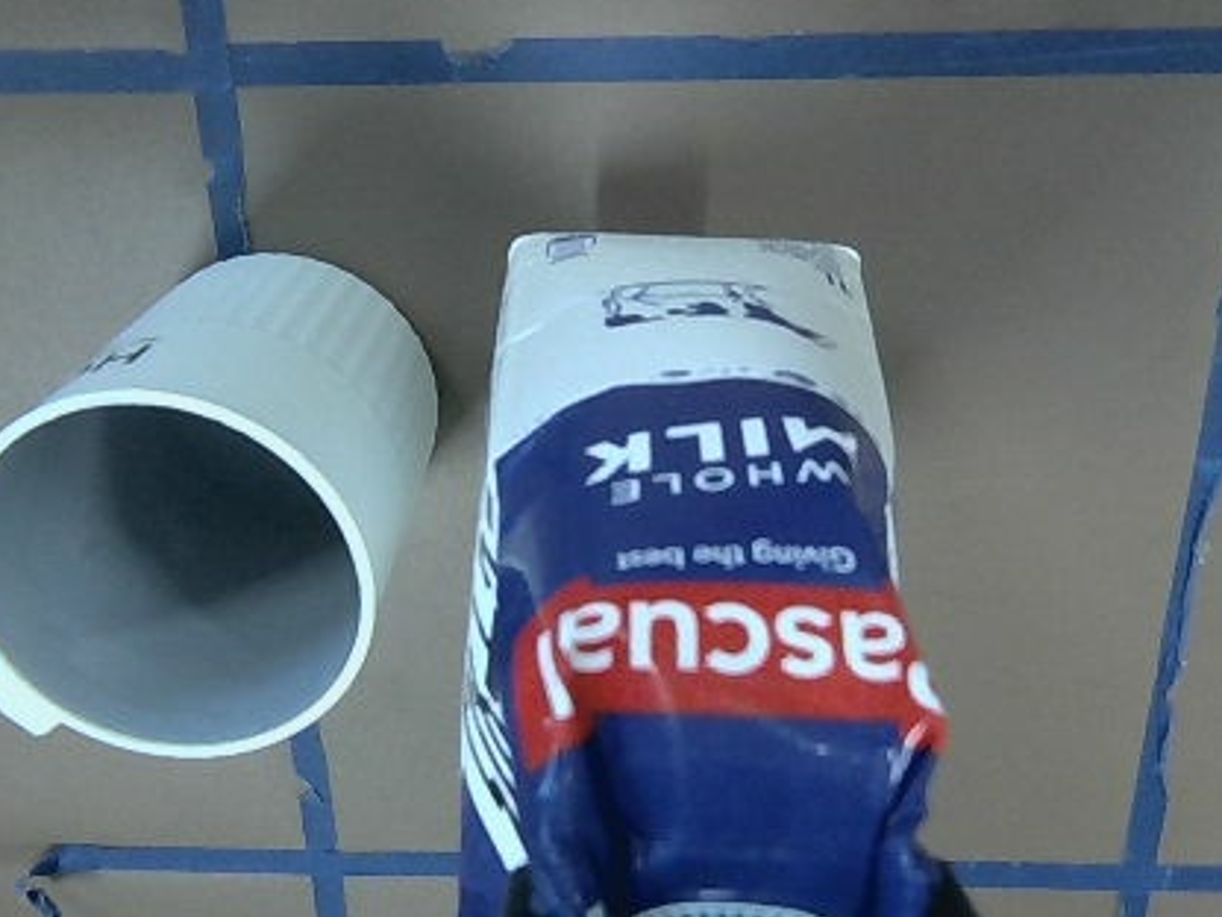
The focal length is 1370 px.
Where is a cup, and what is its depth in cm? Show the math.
Location: (171, 539)
Edge pixels: (108, 741), (263, 254)
Apparent span = sqrt((263 - 108)**2 + (741 - 254)**2) = 511 px
Real span ~ 11.7 cm
Depth = focal length * real span / apparent span = 1370 * 11.7 / 511 = 31.4 cm
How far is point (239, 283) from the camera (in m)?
0.312
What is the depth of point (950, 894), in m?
0.146
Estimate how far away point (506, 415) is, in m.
0.210
